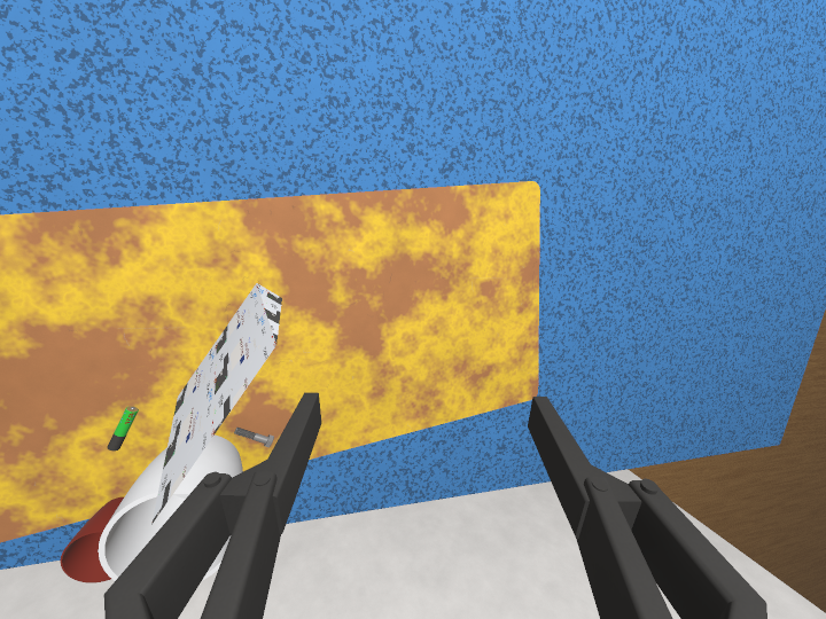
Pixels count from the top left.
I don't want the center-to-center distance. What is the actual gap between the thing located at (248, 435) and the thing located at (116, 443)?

About 90 mm.

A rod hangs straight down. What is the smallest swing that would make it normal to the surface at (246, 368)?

About 80°.

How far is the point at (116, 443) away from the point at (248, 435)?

About 117 mm.

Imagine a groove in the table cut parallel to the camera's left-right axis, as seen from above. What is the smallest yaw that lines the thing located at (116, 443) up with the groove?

About 61°.

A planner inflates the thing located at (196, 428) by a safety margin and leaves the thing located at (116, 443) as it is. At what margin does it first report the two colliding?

About 34 mm.

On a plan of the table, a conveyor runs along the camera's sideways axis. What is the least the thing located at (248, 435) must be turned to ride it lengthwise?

About 32°.

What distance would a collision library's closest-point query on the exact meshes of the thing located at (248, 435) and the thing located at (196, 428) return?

About 37 mm.

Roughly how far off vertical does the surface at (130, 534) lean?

About 2°.

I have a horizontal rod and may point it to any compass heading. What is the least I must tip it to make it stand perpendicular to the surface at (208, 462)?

About 3°.

